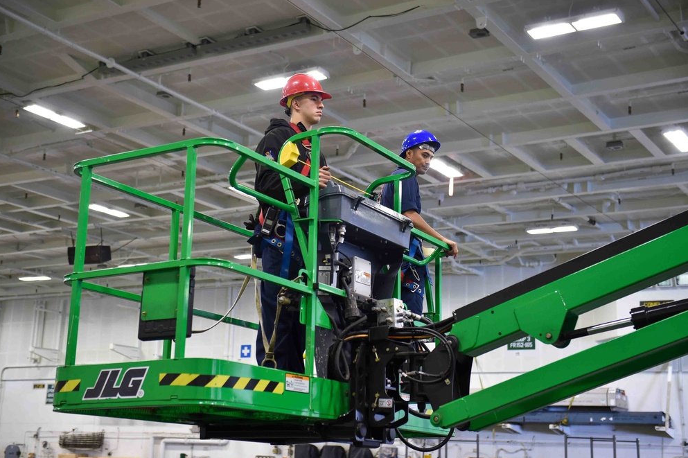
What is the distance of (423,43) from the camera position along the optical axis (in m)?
13.2

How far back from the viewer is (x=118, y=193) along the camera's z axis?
68.9 ft

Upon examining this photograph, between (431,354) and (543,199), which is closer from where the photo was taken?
(431,354)

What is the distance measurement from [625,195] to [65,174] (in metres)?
14.1

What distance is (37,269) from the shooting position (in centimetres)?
2987

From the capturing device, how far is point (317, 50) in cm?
1339

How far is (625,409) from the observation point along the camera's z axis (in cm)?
2285

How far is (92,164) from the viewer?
528 cm

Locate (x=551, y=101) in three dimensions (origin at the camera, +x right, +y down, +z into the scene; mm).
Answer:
(3853, -2371, 14511)

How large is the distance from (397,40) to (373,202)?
7898 millimetres

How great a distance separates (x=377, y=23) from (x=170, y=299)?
8.27 meters

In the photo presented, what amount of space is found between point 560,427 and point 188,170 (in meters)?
19.4

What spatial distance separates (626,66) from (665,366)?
12.4 meters

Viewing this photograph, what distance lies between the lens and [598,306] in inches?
182

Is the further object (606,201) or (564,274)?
(606,201)

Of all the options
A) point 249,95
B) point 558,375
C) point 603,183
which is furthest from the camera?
point 603,183

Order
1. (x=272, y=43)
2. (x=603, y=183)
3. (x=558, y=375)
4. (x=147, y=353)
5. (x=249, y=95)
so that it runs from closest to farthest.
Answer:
(x=558, y=375), (x=272, y=43), (x=249, y=95), (x=603, y=183), (x=147, y=353)

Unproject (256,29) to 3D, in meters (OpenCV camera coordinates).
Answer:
(-1.43, -3.26, 12.74)

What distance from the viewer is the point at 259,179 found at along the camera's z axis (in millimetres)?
5605

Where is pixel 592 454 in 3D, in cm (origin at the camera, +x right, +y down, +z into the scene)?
(688, 625, 2158)

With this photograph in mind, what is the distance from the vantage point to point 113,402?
4663 mm

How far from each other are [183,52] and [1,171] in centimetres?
870

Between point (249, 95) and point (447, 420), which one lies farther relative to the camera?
point (249, 95)
